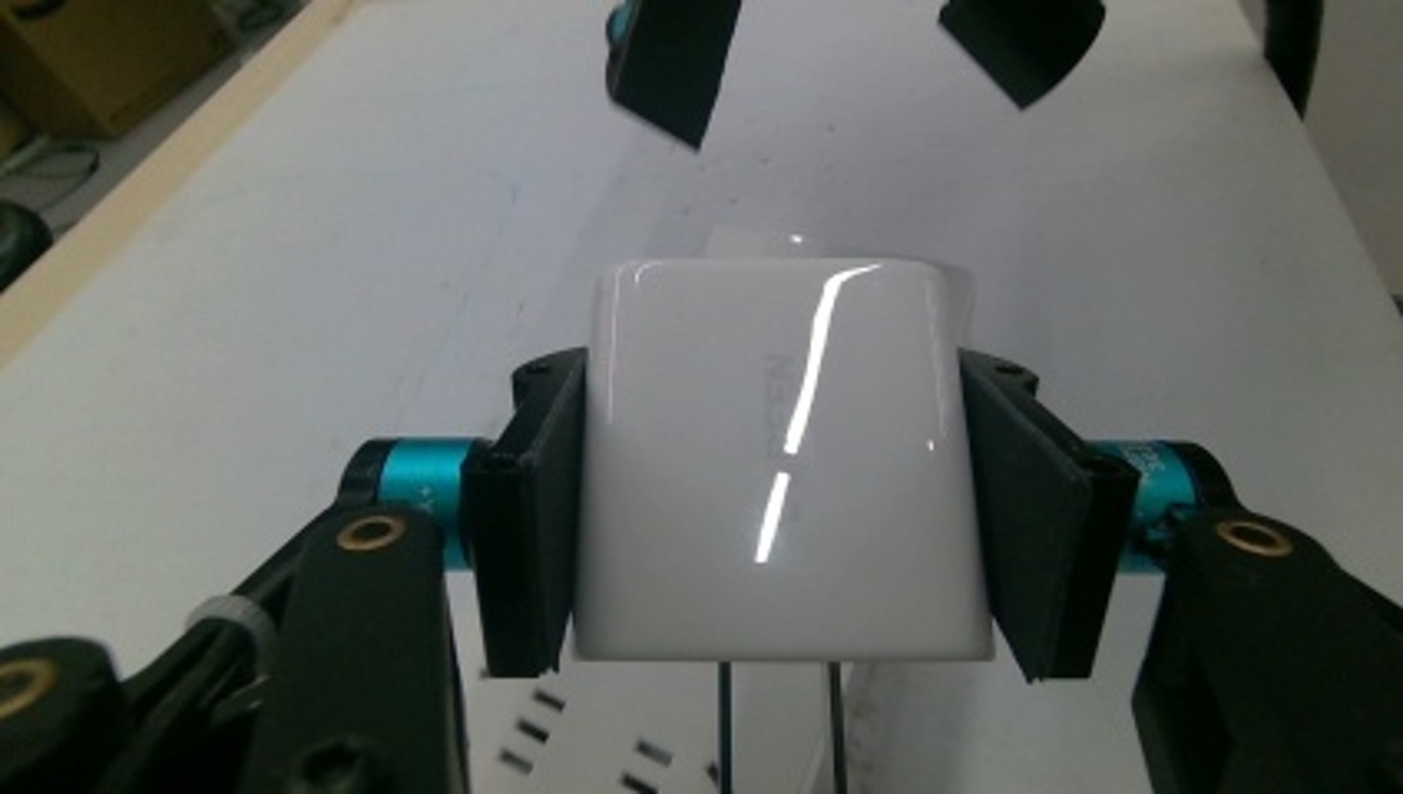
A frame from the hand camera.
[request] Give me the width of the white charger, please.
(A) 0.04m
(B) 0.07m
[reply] (A)
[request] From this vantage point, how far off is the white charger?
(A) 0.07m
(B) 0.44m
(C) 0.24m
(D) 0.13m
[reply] (A)
